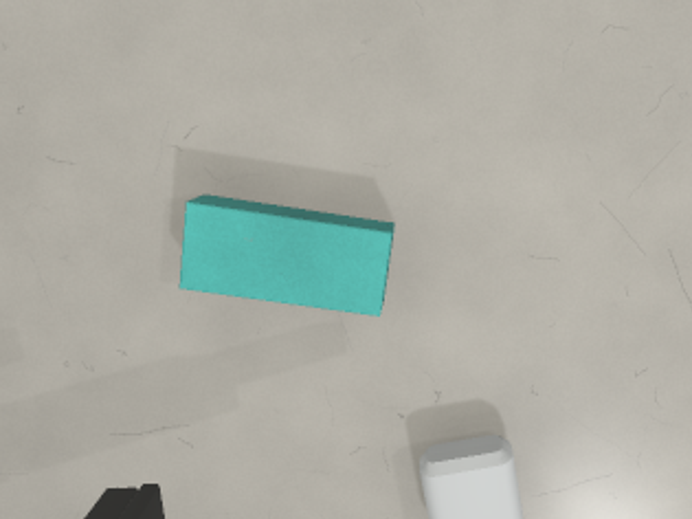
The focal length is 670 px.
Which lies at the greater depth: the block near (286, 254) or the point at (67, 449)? point at (67, 449)
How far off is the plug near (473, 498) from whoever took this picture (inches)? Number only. 7.4
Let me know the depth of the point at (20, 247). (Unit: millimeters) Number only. 204
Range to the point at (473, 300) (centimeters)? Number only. 19.0
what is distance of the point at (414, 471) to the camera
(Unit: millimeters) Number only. 205
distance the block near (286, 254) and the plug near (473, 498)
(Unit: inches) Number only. 3.4
